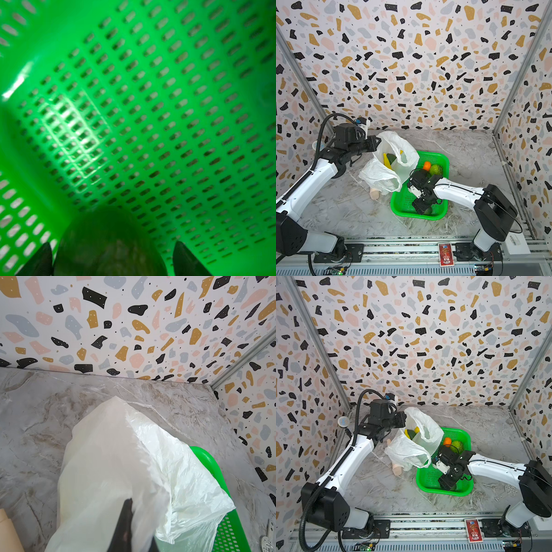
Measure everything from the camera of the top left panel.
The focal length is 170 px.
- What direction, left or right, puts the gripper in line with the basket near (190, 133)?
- right
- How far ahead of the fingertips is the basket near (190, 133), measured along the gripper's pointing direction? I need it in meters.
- ~0.048 meters
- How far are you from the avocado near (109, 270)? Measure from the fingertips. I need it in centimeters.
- ~1.7 centimeters
